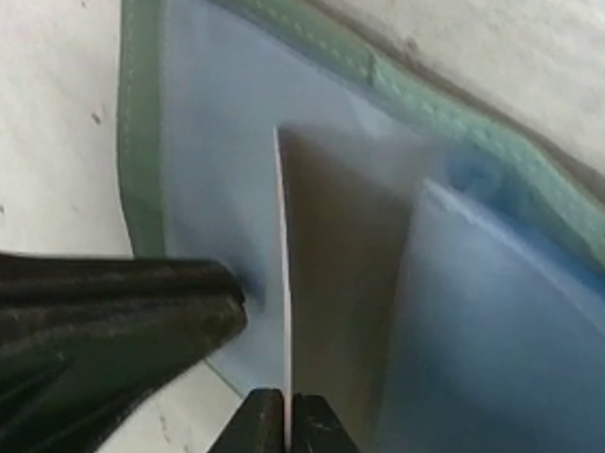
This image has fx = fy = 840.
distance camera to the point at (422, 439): 0.14 meters
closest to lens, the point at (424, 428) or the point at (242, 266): The point at (424, 428)
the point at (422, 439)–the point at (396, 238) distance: 0.04 meters
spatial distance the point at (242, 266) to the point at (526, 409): 0.07 meters
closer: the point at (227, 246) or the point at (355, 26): The point at (355, 26)
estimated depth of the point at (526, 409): 0.12 meters
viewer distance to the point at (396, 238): 0.14 meters
